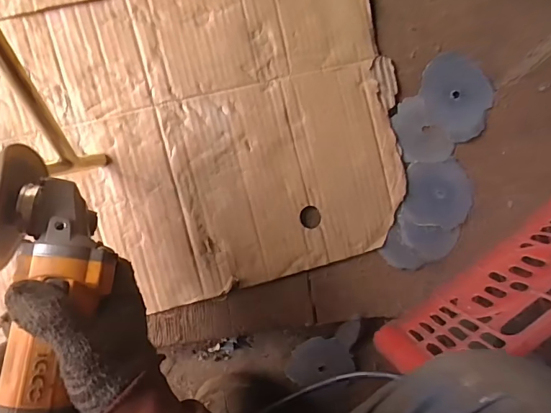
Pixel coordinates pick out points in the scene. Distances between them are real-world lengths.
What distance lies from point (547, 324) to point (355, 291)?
183 mm

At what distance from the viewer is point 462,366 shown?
288 mm

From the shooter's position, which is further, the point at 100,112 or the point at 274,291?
the point at 274,291

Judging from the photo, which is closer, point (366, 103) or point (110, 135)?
point (110, 135)

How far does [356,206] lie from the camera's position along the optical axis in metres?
0.479

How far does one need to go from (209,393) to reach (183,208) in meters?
0.223

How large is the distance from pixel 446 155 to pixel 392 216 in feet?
0.317

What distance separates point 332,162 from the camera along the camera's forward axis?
469 millimetres

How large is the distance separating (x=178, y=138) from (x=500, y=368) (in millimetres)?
347

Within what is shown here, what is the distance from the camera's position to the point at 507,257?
19.08 inches

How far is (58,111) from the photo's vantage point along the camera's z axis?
1.353ft

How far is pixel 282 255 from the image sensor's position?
46.3 cm

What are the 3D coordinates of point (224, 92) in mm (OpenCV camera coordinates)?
(-56, -123, 442)

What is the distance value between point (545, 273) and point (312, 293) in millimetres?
239

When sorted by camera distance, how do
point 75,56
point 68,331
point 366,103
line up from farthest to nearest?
1. point 366,103
2. point 75,56
3. point 68,331

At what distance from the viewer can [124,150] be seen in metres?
0.429

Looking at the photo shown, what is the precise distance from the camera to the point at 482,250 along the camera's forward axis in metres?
0.499

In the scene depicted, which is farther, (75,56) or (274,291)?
(274,291)

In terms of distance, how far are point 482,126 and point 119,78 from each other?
406 mm

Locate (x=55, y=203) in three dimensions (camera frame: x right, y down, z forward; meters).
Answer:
(-0.168, -0.002, 0.306)

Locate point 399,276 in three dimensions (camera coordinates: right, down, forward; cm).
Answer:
(14.5, 8.3, 49.4)

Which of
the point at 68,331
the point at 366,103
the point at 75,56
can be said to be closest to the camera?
the point at 68,331

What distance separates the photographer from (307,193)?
0.466 metres
